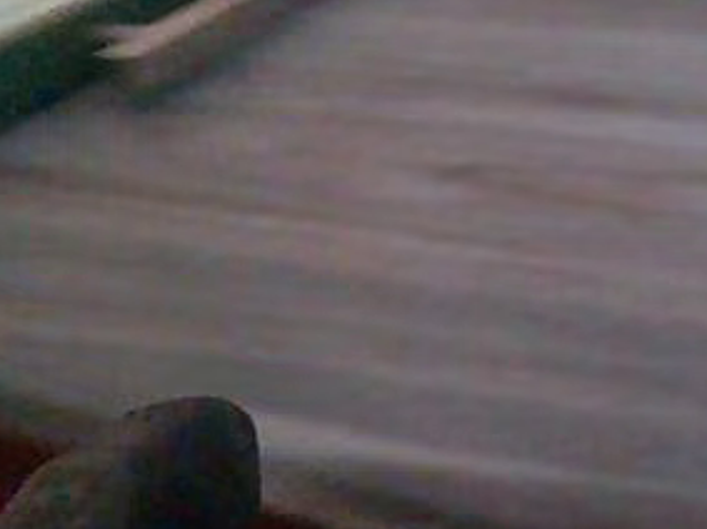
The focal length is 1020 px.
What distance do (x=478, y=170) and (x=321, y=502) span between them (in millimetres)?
114

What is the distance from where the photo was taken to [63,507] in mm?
77

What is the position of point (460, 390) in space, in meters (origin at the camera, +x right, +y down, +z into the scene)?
(0.019, 0.022, 0.180)

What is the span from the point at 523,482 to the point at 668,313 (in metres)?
0.057

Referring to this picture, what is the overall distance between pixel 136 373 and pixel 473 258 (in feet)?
0.239

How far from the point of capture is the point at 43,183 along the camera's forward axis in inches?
10.19

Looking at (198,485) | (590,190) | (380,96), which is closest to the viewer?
(198,485)

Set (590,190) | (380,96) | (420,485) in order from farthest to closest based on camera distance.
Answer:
(380,96), (590,190), (420,485)

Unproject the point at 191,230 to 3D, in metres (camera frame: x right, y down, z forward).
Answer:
(-0.035, -0.007, 0.235)

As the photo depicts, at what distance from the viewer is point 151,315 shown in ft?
0.679

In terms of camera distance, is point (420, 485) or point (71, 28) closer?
point (420, 485)

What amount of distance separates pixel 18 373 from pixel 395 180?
0.098m

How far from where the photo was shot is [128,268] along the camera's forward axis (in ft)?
0.731

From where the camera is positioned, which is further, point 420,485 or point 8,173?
point 8,173

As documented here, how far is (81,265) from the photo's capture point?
22.5 cm

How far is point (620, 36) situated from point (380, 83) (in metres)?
0.086

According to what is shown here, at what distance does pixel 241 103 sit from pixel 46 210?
6.9cm

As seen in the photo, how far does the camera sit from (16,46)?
29.3 centimetres

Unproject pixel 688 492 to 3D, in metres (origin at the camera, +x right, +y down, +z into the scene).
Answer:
(0.054, 0.036, 0.154)

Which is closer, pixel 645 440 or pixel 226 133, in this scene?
pixel 645 440

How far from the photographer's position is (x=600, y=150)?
259 millimetres

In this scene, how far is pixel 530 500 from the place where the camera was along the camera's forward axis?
0.513 ft

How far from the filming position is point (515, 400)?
0.177 metres
